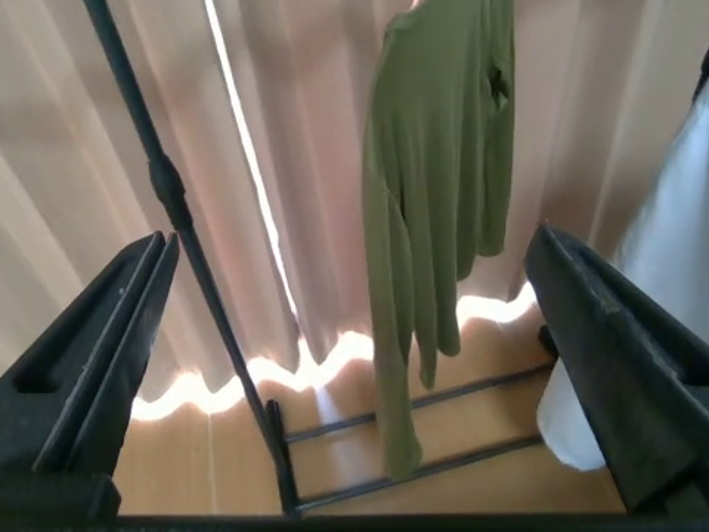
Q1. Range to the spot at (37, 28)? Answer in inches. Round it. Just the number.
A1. 22

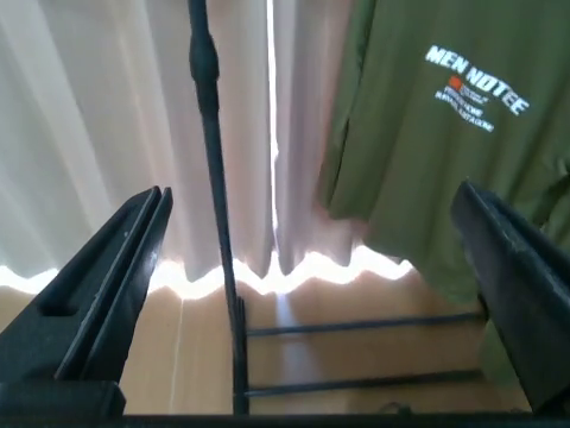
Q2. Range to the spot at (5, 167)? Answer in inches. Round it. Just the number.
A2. 31

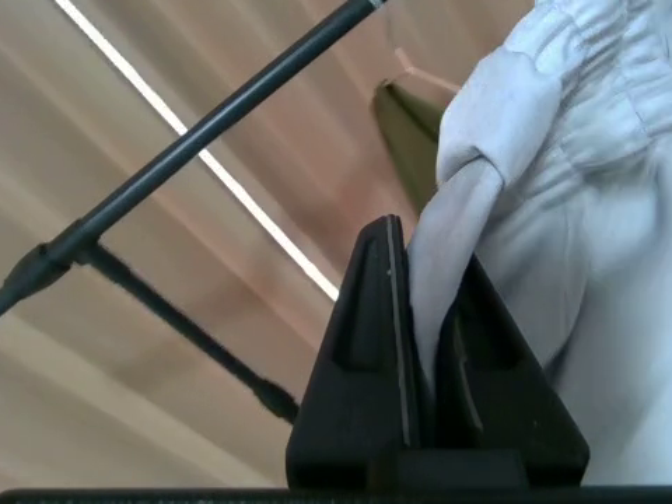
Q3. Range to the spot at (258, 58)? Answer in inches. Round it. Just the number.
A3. 23

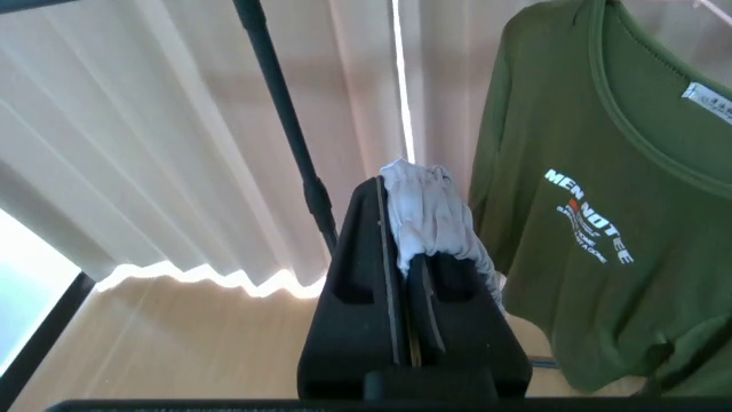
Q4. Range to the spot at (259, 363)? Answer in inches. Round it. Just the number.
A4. 45

